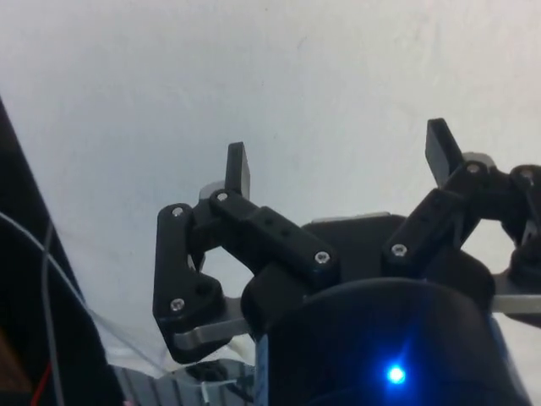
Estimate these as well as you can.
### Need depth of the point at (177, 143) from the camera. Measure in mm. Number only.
541

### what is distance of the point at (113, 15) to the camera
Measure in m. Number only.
0.452

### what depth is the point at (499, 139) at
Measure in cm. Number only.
50.3

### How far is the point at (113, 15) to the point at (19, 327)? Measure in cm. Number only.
65.4

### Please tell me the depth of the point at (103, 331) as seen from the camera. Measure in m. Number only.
0.799

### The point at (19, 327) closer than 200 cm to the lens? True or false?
true

